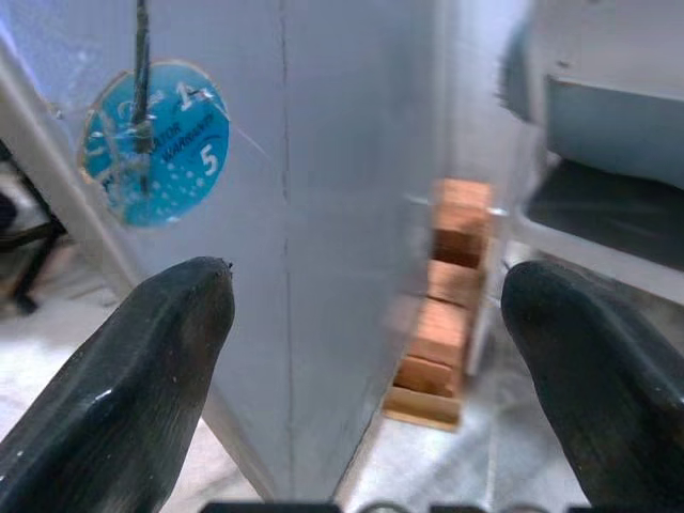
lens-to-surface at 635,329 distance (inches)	2.7
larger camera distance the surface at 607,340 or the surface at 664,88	surface at 664,88
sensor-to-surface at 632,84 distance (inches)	18.2
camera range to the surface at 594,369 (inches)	2.8
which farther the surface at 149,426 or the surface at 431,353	surface at 431,353
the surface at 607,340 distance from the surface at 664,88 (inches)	19.9
